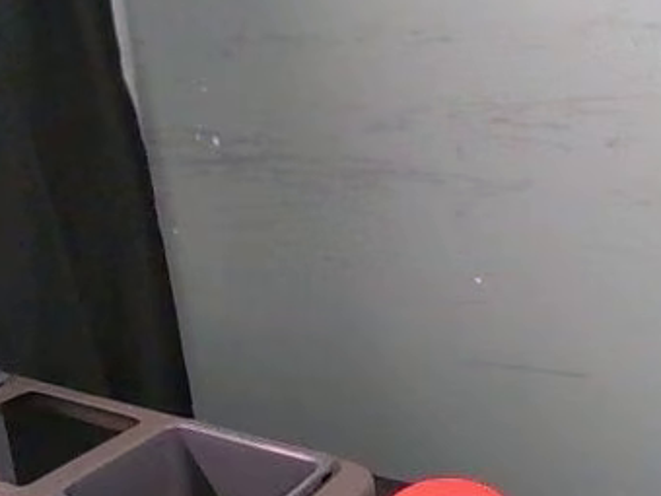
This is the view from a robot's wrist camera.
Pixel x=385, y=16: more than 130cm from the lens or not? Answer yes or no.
No
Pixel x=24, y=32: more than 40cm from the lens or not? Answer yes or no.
Yes
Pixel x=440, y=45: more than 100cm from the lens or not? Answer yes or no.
No
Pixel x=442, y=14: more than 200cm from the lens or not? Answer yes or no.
No
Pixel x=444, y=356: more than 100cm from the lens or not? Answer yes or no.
No
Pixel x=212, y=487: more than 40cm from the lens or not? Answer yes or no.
No
